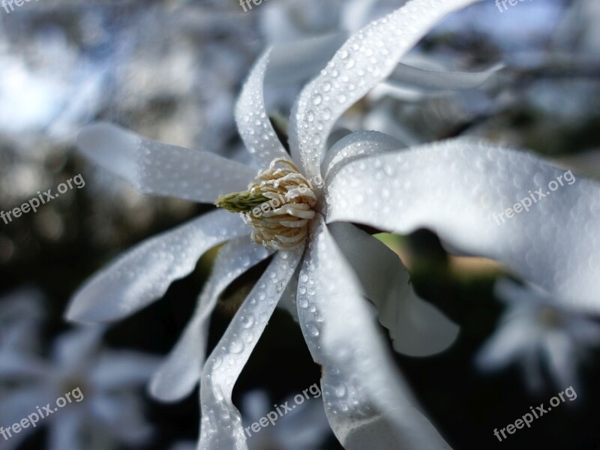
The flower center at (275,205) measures 13 mm across.
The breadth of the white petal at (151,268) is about 10 mm.
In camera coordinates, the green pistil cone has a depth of 133 mm.
